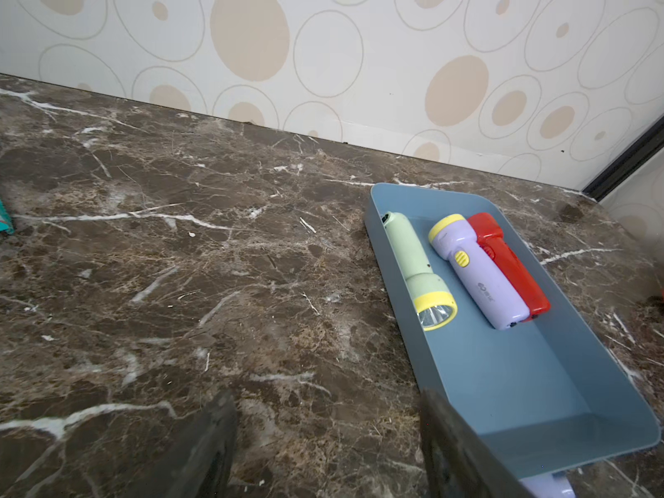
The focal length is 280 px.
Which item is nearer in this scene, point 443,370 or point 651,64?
point 443,370

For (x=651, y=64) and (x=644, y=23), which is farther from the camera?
(x=651, y=64)

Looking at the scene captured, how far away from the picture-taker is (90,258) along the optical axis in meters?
0.223

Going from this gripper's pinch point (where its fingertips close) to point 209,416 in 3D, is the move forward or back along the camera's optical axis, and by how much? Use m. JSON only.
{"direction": "back", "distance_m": 0.017}

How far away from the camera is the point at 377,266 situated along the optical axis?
305 millimetres

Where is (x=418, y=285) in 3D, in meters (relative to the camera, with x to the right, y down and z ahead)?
(0.075, 0.030, 0.245)

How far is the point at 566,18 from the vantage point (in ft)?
1.358

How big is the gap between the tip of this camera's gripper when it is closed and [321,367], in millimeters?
130

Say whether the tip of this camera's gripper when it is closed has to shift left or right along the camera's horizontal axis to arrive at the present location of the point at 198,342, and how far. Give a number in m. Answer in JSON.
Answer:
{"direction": "left", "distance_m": 0.098}

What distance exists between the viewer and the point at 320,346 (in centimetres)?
23.1

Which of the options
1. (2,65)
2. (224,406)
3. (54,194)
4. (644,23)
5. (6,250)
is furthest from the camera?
(644,23)

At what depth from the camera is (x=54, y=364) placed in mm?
174

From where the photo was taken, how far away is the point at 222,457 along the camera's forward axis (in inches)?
3.23

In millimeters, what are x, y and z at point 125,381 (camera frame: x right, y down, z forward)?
(-135, 81, 179)

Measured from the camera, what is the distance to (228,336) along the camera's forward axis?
21.5 cm

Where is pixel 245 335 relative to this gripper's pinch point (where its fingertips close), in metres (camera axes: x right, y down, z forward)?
(-0.067, 0.014, 0.124)

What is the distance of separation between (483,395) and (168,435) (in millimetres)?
240

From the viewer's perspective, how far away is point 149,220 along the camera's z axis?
0.261 metres

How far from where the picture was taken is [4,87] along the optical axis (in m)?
0.323

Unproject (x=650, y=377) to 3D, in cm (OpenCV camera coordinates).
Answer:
(35.0, 13.2, 31.3)

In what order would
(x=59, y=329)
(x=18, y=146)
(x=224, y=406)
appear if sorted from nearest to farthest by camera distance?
(x=224, y=406), (x=59, y=329), (x=18, y=146)

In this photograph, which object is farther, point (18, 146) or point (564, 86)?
point (564, 86)

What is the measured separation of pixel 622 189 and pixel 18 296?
963mm

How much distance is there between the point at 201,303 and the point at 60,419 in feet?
0.323

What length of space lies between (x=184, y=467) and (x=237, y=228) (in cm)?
24.0

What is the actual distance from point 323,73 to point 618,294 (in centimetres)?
51.8

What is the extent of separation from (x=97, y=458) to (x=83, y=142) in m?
0.300
